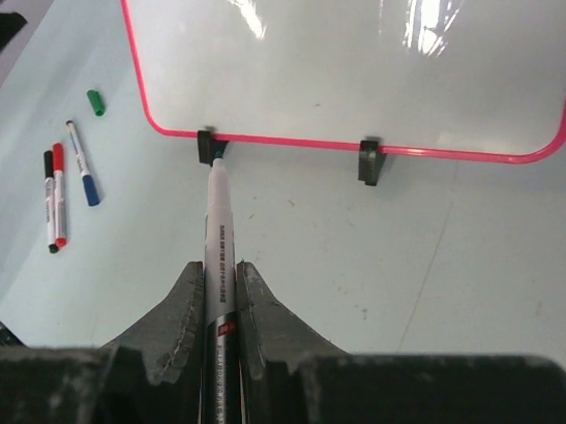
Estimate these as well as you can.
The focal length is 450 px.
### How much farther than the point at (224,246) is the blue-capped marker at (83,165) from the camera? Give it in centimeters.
The depth of the blue-capped marker at (83,165) exceeds that of the point at (224,246) by 35.1 cm.

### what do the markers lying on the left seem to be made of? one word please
plastic

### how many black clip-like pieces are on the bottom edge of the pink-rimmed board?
two of them

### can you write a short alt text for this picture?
a gripper holds a white pen-like object near a pink-edged white board, with a few markers lying off to the left.

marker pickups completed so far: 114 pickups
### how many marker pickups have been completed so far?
114 pickups have been completed so far.

